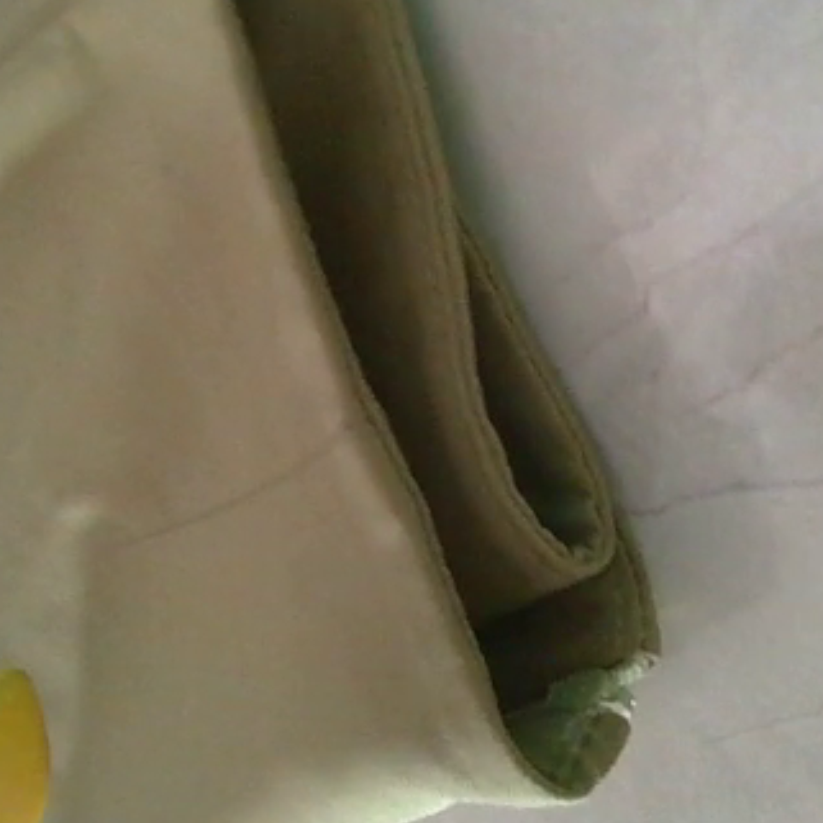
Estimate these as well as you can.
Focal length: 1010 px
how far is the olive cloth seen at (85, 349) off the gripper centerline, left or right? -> Left: 7.0 centimeters.
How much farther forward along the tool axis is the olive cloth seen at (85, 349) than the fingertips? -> Approx. 10.2 centimeters.
